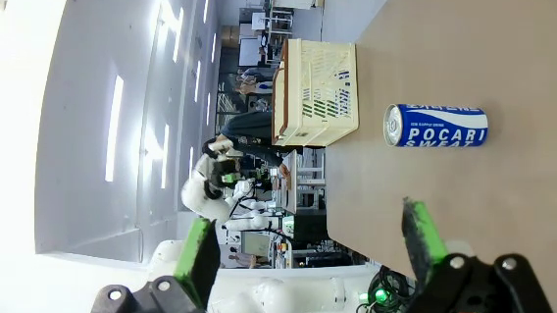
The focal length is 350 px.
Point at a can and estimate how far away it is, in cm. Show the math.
Pixel: (410, 126)
Opposite edges: (435, 106), (435, 146)
Size in pixels = 146 - 106 = 40 px
Real size ≈ 5.0 cm
Depth = focal length × real size / size in pixels = 350 × 5.0 / 40 = 43.8 cm
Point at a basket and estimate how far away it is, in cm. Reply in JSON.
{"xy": [315, 82], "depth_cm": 95.2}
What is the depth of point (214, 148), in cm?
113.9
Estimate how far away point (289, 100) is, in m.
0.934
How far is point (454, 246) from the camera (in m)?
0.487
